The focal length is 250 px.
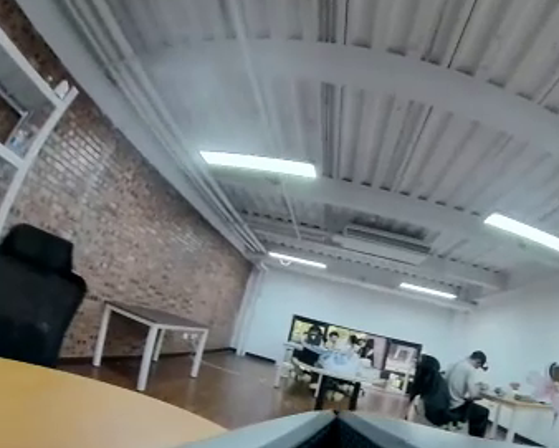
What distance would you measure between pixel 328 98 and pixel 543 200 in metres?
2.413

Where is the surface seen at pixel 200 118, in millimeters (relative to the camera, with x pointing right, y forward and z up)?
(-897, 2872, 1197)

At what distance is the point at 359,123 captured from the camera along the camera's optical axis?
7.136 feet

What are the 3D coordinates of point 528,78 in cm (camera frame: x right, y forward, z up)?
(150.5, 108.7, 108.1)

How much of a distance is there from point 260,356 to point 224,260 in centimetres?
226.6

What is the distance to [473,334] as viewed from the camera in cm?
380.5

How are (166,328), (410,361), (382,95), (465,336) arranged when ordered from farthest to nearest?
(410,361), (465,336), (166,328), (382,95)

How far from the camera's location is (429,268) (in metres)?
3.895

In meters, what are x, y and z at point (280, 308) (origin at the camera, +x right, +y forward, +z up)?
(-0.024, 5.354, -1.844)

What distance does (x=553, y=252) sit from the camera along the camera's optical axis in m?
2.078

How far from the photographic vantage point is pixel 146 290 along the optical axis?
310.3cm

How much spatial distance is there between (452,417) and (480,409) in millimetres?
381

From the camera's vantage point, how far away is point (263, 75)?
1.788 m

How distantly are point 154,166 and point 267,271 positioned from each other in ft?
11.380

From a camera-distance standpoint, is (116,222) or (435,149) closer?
(435,149)

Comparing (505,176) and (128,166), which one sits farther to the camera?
(128,166)

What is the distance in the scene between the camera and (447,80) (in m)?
1.343

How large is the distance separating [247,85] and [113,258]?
2175 mm

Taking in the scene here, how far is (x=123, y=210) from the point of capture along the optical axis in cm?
266.1

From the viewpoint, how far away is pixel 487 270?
11.673 ft

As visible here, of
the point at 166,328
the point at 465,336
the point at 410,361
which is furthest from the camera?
the point at 410,361

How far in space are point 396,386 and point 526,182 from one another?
515.0 cm

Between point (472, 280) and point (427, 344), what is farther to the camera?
point (427, 344)
